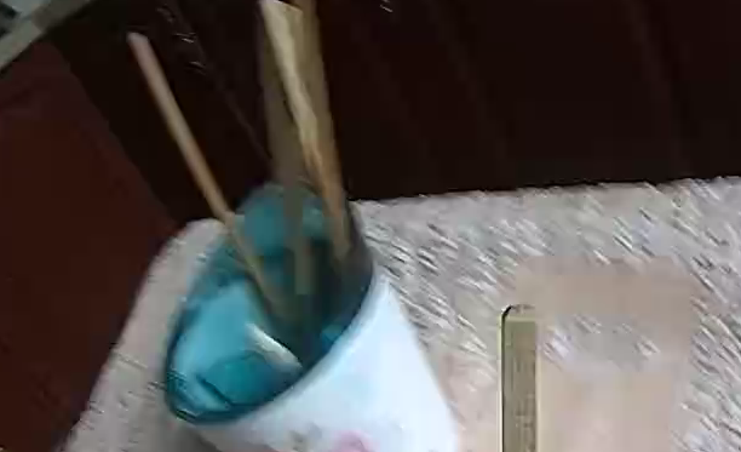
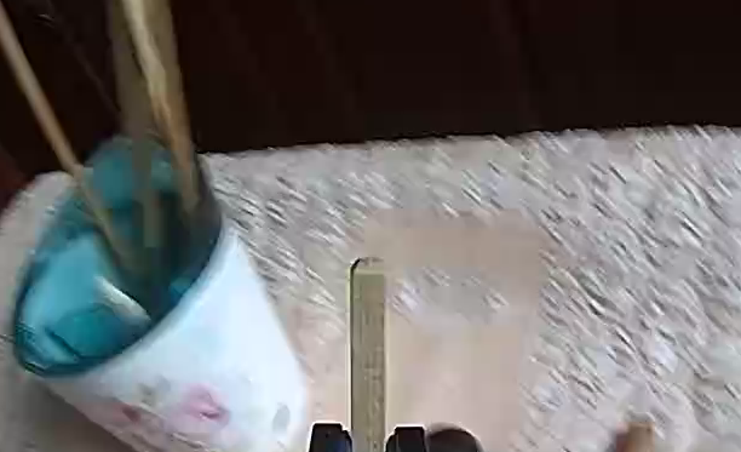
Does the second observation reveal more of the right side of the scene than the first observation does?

Yes.

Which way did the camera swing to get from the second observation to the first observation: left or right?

Left.

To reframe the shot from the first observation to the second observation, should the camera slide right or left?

Right.

